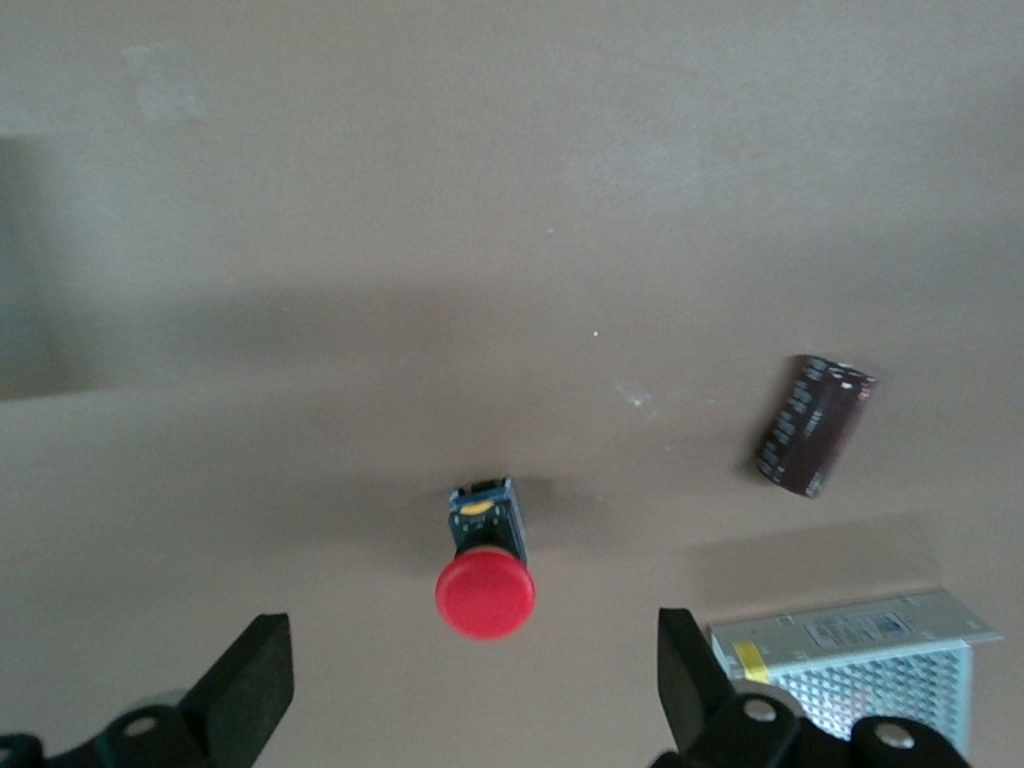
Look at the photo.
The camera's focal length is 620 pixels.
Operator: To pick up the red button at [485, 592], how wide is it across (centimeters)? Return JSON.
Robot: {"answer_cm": 3.8}
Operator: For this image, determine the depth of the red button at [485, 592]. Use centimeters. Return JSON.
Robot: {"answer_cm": 23.8}
